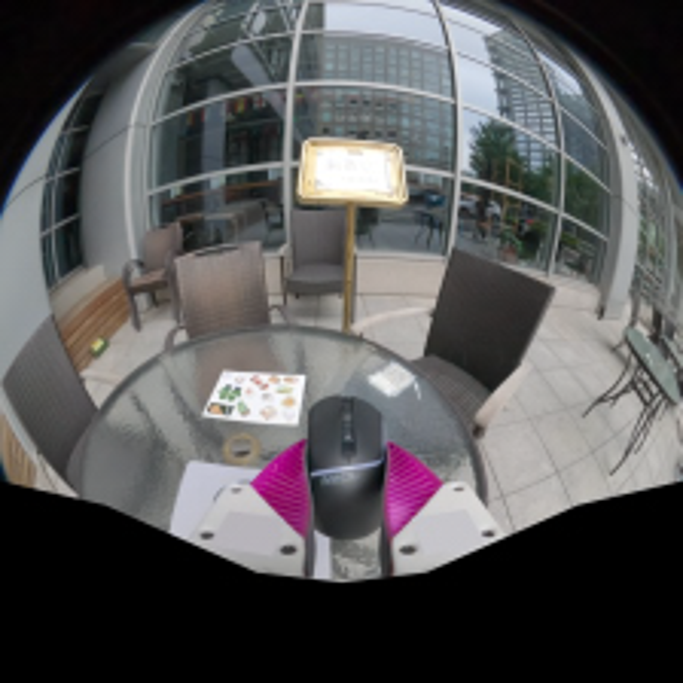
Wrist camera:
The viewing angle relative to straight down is 57°.
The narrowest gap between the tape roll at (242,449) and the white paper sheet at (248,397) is 3.8 centimeters.
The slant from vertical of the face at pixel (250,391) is 88°.
